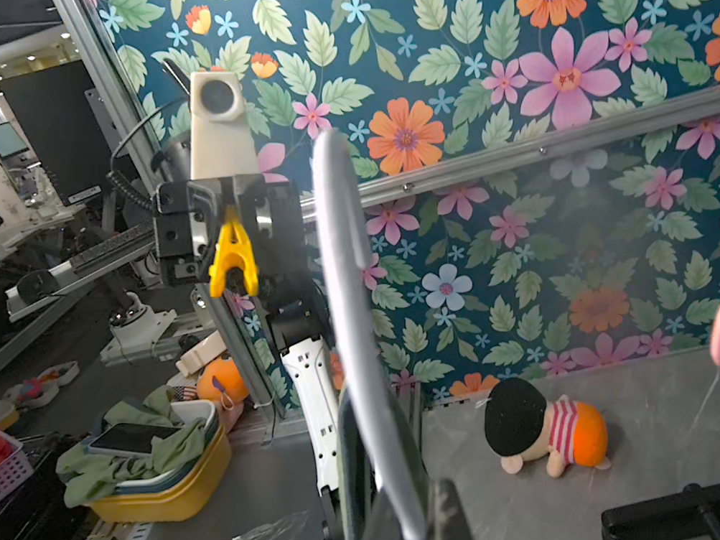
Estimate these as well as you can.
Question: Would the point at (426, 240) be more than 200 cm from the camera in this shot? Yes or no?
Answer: no

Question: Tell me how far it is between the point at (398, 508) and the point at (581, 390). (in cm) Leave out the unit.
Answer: 83.6

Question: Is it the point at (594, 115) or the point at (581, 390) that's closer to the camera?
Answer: point at (594, 115)

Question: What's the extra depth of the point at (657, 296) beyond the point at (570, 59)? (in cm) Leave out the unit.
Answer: 16.5

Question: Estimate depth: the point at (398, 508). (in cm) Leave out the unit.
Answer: 8.5

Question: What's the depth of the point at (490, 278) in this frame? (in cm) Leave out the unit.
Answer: 84.4

